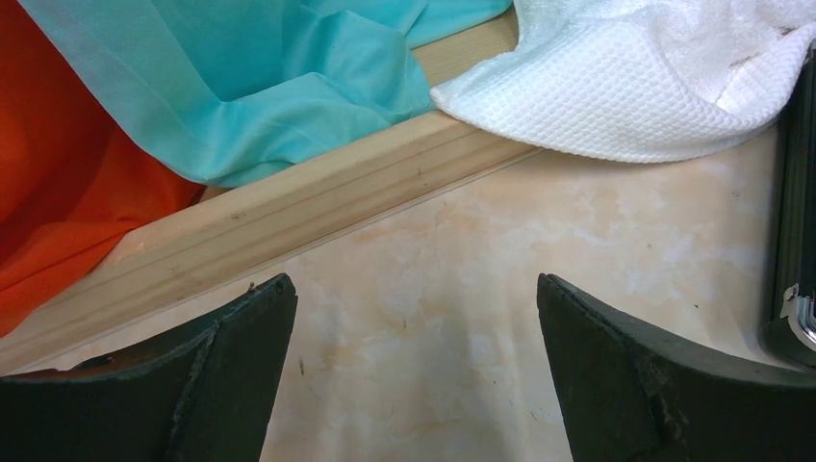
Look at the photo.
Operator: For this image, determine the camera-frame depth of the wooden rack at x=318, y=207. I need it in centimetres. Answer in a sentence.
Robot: The wooden rack at x=318, y=207 is at a depth of 22.4 centimeters.
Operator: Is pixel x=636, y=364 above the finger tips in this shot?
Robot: No.
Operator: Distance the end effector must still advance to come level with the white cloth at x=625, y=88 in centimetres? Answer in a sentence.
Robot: Moving straight along its axis, the tool tip reaches the level of the white cloth at x=625, y=88 after 11.2 centimeters.
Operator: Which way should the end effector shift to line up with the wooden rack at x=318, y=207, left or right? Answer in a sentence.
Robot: With respect to the fingers, the wooden rack at x=318, y=207 is located on the left.
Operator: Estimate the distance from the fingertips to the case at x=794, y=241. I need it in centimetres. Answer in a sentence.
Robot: The distance separating the case at x=794, y=241 from the fingertips is 17.6 centimeters.
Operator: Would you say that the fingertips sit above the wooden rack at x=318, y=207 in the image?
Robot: No.
